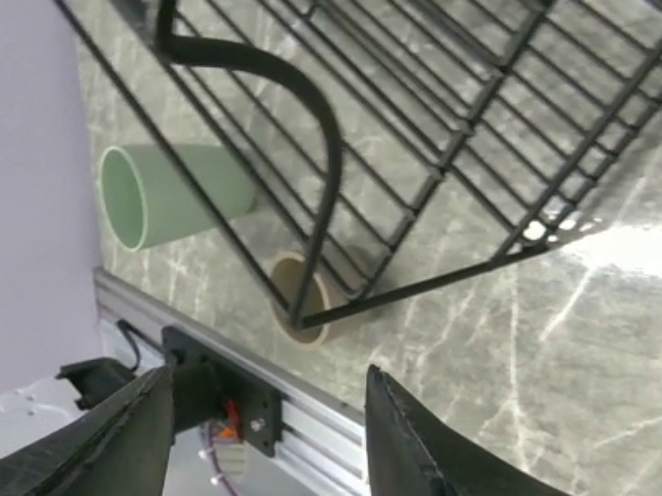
If a printed copy of the photo were rotated by 180 degrees twice, where would the rack near [460, 69] be, right or left? right
Would the horizontal pixel coordinate of the centre be smaller than that of the rack near [460, 69]? yes
